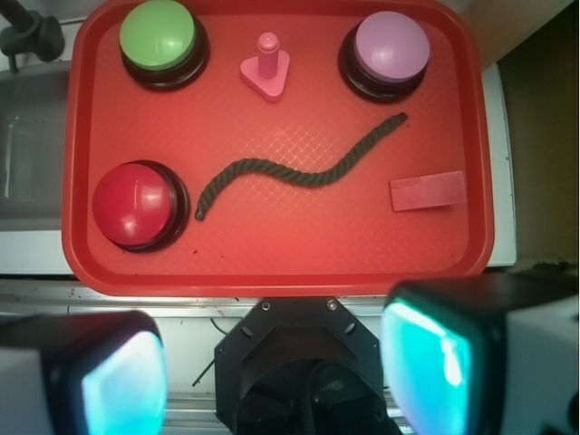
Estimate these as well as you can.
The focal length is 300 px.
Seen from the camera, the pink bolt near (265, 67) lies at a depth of 10.4 inches.
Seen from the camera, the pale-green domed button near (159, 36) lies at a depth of 10.1 inches.
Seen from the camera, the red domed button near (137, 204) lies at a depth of 9.5 inches.
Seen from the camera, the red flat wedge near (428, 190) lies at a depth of 11.1 inches.
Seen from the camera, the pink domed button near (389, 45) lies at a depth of 10.4 inches.
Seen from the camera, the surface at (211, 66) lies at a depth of 11.5 inches.
